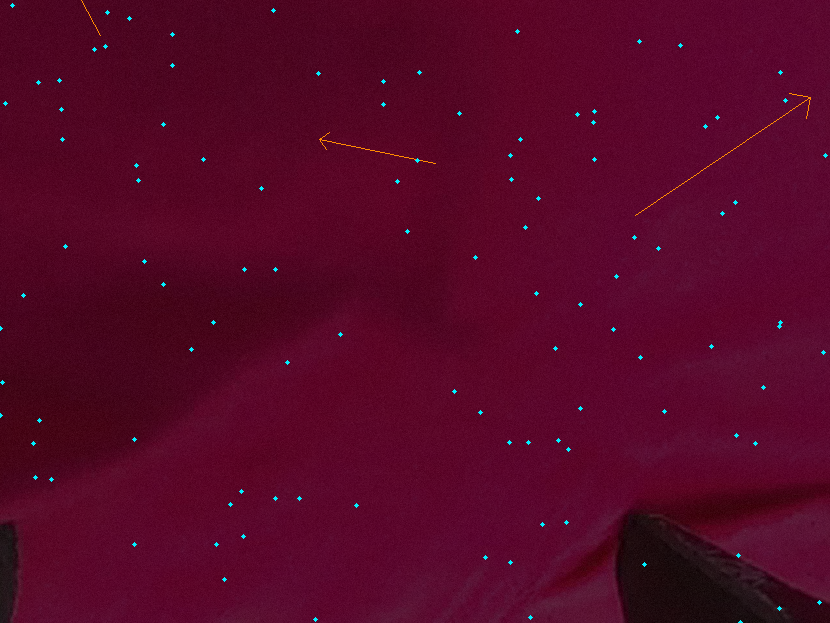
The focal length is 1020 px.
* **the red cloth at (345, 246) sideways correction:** Right: 5 mm.
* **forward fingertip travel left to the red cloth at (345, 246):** 34 mm.
